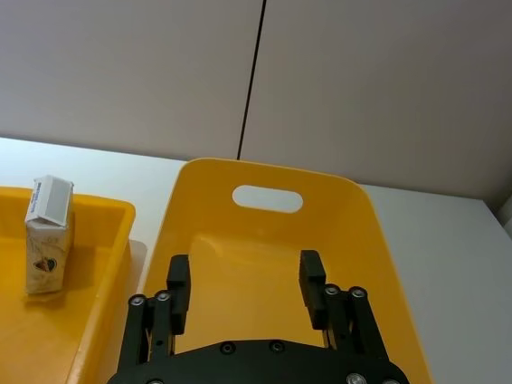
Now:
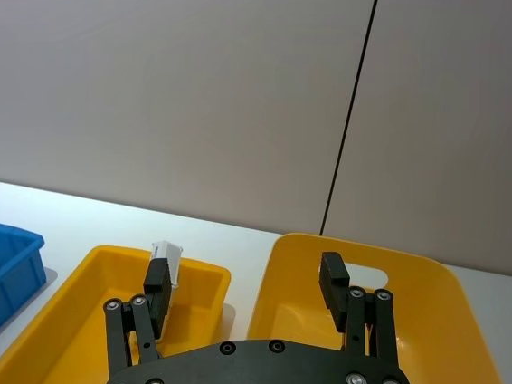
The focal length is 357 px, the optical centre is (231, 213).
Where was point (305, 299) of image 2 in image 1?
[221, 228]
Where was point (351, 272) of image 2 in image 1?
[269, 197]
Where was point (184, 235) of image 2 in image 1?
[87, 169]
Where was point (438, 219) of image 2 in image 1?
[353, 138]
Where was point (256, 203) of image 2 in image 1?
[166, 128]
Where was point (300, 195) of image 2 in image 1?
[214, 117]
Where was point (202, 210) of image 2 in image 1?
[105, 139]
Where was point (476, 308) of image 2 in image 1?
[385, 223]
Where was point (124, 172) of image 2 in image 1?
[1, 96]
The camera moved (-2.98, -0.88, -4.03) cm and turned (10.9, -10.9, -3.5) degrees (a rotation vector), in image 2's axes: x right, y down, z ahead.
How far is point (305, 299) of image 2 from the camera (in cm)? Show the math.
Match in image 1: (221, 228)
Lens distortion: small
With the camera's turn undone = (221, 228) rotated by (-10.9, 10.9, 3.5) degrees = (287, 300)
Shift in x = 287 - 305 = -18 px
Pixels from centre = 287 - 231 = 56 px
Depth = (focal length * move right - pixels from centre * move ahead) / shift = (357 * (-2.98) - 56 * (-4.03)) / (-18) = (-1063.86 - (-225.68)) / (-18) = -838.18 / (-18) = 46.6 cm
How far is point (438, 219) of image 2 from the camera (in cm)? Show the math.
Match in image 1: (353, 138)
Lens distortion: small
With the camera's turn undone = (353, 138) rotated by (-10.9, 10.9, 3.5) degrees = (434, 214)
Shift in y = 214 - 219 = -5 px, too small to triangulate
Depth: about 52.9 cm
